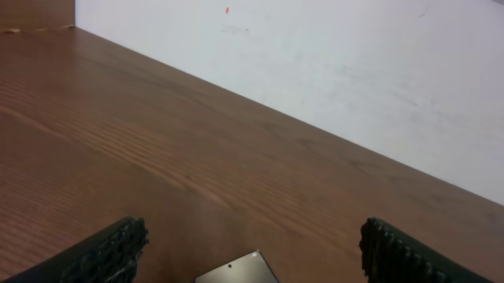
Estimate the gripper-frame move that brings the fingertips to the phone at (247, 270). [mm] A rough figure will do.
left: 6mm, down: 152mm and forward: 98mm
